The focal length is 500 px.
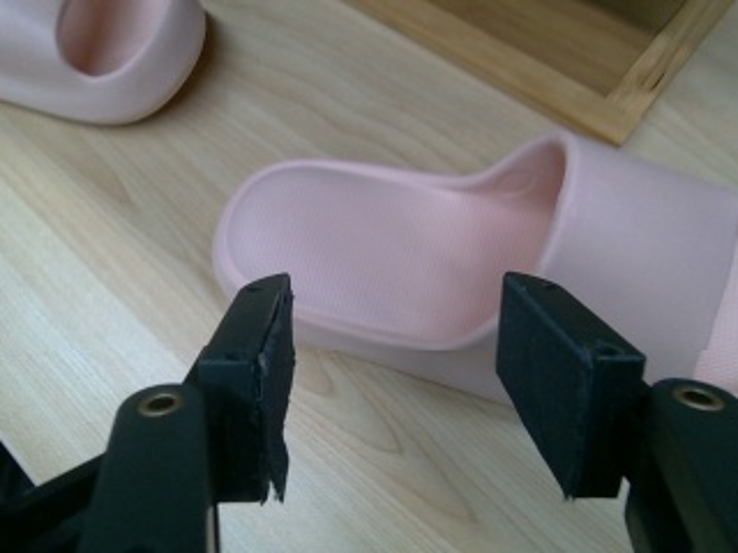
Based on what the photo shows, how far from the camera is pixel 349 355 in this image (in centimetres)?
23.1

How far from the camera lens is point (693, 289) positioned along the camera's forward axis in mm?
172

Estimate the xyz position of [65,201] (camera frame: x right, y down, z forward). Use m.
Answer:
(-0.167, -0.041, 0.270)

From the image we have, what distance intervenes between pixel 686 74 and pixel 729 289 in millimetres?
137

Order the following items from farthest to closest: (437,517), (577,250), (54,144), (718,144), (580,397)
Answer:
(54,144), (718,144), (437,517), (577,250), (580,397)

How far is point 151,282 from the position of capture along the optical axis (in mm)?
251

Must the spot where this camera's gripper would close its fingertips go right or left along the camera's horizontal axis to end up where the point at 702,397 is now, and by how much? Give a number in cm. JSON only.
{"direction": "right", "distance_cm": 4.0}

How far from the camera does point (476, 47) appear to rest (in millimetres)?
282

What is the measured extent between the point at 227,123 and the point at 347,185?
0.323ft

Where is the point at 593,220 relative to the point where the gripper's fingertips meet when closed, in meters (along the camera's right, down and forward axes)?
(0.067, -0.025, 0.051)

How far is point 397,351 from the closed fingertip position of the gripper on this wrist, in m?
0.09

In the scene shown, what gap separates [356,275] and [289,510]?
0.340 feet

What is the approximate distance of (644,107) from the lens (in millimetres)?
260

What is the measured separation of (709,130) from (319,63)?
0.701 ft

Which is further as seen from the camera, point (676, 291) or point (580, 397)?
point (676, 291)

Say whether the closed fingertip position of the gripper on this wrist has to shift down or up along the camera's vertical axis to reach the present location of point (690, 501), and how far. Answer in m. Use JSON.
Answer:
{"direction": "down", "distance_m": 0.018}

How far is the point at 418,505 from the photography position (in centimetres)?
20.9

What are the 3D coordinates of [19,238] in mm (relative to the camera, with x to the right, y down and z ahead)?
(-189, -21, 264)

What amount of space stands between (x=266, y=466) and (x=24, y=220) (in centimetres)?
26.6

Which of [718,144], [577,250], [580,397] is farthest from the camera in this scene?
[718,144]

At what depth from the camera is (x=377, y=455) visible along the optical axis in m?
0.22

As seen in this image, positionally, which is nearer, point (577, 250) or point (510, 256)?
point (577, 250)

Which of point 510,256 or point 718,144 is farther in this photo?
point 718,144

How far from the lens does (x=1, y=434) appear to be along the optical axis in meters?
0.23

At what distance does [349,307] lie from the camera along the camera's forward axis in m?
0.21

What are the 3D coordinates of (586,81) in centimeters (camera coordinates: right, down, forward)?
(11.6, -10.4, 27.0)

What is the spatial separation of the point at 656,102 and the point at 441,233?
0.15 meters
